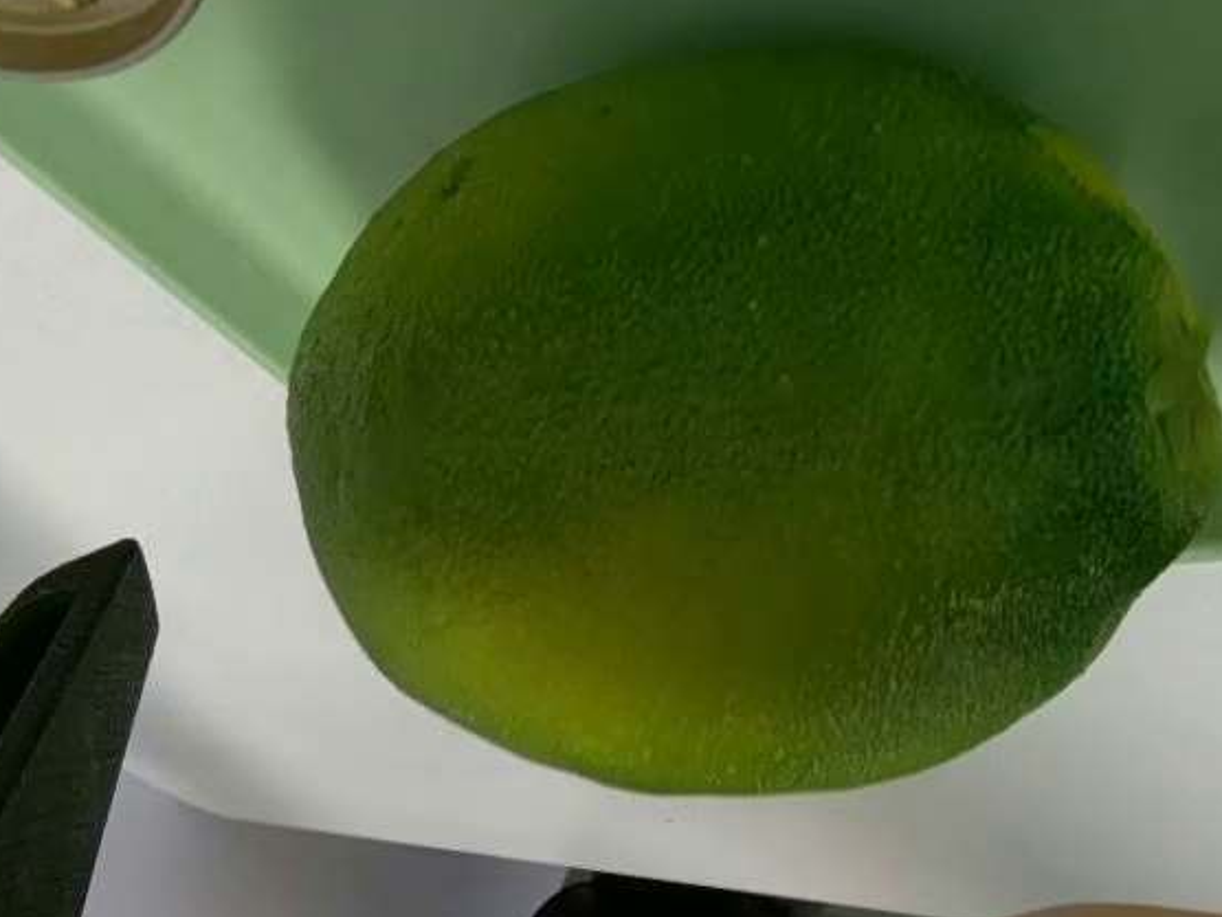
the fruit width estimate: 72 mm.
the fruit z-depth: 98 mm.
